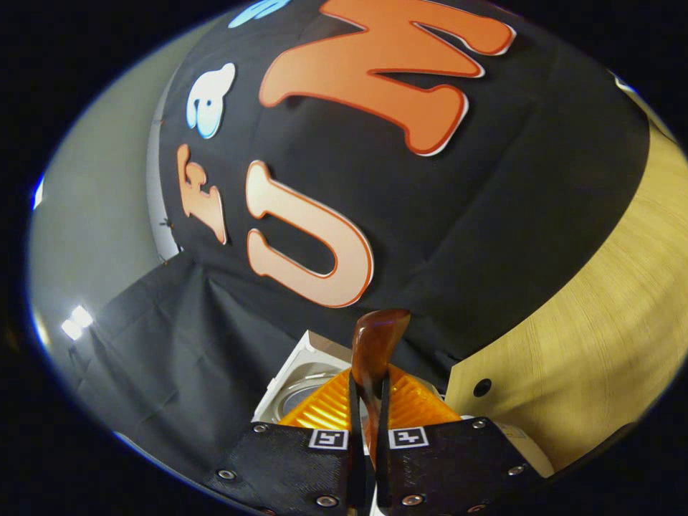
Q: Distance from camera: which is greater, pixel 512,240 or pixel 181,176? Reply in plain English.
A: Of pixel 512,240 and pixel 181,176, the more remote from the camera is pixel 181,176.
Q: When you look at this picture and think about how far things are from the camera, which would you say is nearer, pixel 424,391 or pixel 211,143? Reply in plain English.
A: The nearer to the camera, of pixel 424,391 and pixel 211,143, is pixel 424,391.
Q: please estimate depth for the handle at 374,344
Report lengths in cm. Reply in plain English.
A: From the lens, the handle at 374,344 is about 10.1 cm away.
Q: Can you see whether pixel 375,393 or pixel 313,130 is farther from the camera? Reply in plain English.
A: As for pixel 375,393 and pixel 313,130, the farther away is pixel 313,130.
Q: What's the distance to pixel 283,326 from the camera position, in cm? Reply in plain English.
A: From where the picture was taken, pixel 283,326 is about 66.3 cm away.
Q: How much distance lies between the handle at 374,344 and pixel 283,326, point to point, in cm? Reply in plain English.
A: The distance from the handle at 374,344 to pixel 283,326 is 62.9 cm.
